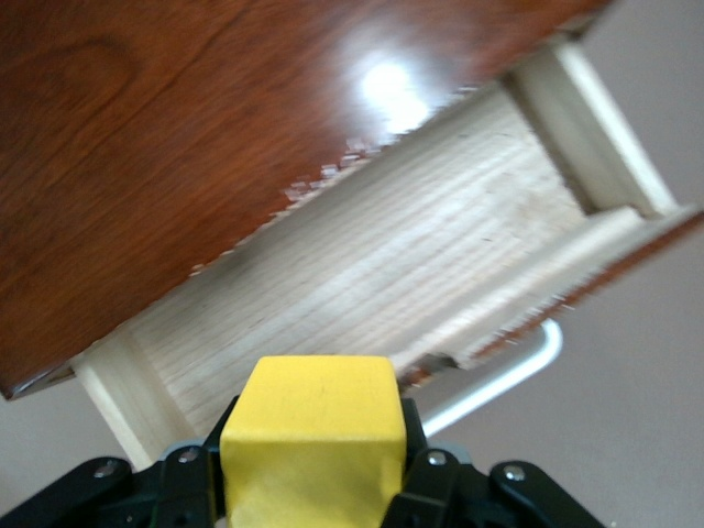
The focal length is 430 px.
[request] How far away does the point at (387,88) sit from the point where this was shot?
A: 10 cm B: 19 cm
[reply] B
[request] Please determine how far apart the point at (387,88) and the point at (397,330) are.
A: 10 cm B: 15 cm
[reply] B
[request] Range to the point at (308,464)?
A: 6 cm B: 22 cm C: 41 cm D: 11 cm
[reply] D
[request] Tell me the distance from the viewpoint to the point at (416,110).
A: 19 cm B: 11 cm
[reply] A
